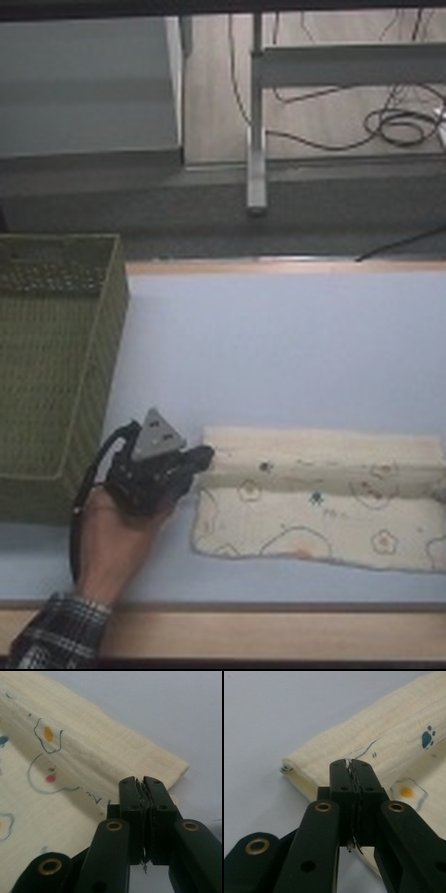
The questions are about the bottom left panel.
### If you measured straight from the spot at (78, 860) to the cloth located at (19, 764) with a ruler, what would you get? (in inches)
6.1in

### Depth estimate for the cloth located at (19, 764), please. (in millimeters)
193mm

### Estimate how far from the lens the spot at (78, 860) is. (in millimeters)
63mm

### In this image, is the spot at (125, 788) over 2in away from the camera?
yes

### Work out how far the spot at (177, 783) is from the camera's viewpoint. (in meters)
0.166m

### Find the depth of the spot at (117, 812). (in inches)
3.4in

